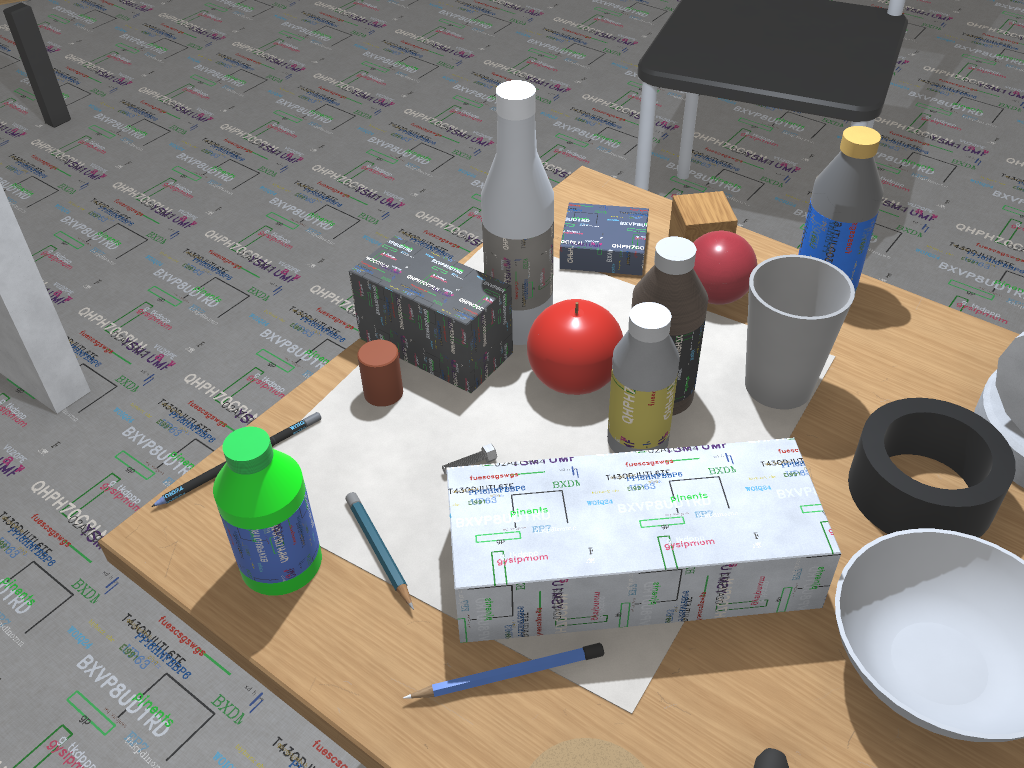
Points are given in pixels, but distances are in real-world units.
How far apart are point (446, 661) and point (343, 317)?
1457 mm

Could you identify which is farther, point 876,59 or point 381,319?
point 876,59

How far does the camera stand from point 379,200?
2367 mm

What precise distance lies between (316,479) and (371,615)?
0.14 meters

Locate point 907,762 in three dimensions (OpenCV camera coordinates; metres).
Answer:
(0.243, 0.233, 0.623)

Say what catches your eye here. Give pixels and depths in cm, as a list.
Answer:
- bottle [266,514]: 65.7 cm

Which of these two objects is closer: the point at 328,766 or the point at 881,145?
the point at 328,766

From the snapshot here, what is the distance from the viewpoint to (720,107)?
8.683 feet

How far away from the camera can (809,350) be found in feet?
2.57

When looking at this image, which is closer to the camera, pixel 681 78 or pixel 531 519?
pixel 531 519

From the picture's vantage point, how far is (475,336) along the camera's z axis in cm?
82.4

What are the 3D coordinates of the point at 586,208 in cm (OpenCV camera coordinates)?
(7.4, -17.4, 100.4)

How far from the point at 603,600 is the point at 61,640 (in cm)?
117.0

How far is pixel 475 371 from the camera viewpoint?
0.85 meters

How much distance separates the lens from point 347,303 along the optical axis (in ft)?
6.89

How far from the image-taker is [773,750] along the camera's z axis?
612 millimetres

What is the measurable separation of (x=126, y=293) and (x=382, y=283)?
147.6cm

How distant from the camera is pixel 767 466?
0.71 m
